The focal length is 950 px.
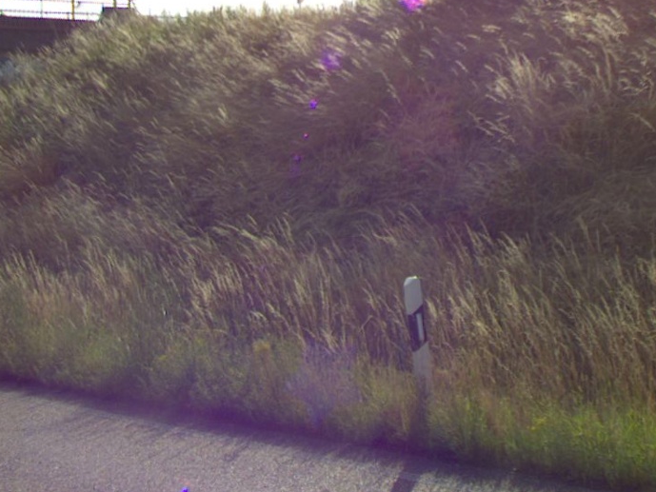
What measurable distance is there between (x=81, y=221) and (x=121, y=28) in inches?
500

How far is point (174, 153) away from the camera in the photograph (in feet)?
52.6

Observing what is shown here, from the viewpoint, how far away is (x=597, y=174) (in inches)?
437

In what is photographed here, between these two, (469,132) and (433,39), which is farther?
(433,39)

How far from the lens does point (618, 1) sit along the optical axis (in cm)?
1400

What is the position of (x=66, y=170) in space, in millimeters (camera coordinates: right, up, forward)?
(-5130, 1429, 18236)

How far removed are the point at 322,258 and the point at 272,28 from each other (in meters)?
8.93

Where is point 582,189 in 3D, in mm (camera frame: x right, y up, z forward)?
(2893, 638, 11075)

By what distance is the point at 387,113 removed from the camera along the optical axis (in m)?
14.5

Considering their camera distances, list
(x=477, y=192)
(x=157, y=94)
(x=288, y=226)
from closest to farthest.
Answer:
(x=477, y=192)
(x=288, y=226)
(x=157, y=94)

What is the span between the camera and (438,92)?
14522 millimetres

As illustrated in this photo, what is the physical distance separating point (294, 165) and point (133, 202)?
8.19 ft

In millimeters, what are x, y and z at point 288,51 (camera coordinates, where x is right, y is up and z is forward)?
(-766, 3683, 18368)

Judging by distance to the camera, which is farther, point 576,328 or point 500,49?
point 500,49

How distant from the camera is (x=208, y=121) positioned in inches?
668

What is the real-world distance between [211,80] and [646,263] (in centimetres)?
1086

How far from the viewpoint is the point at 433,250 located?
9.90m

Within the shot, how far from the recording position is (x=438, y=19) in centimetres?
1562

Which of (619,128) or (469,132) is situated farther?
(469,132)

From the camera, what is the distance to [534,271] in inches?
391

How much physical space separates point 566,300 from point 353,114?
6309 millimetres

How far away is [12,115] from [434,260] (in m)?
14.0

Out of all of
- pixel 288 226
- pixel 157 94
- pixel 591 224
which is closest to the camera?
pixel 591 224
